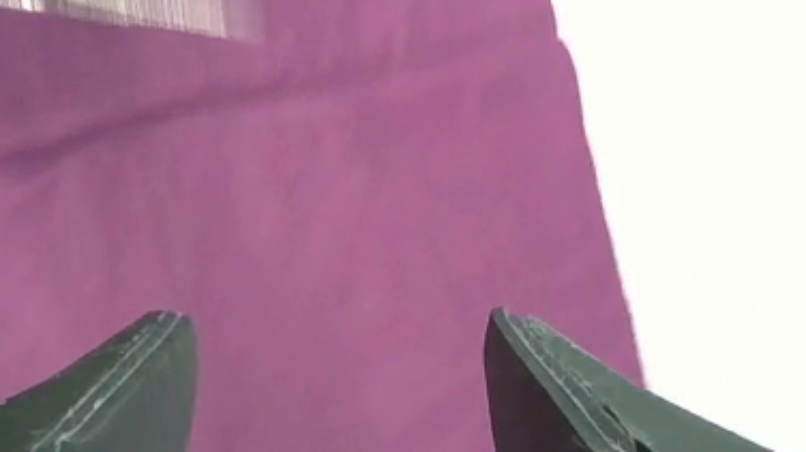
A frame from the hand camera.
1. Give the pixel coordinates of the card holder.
Not in the image.
2. Locate the cloth and estimate the distance from the camera (inches).
<346, 196>, 18.0 inches
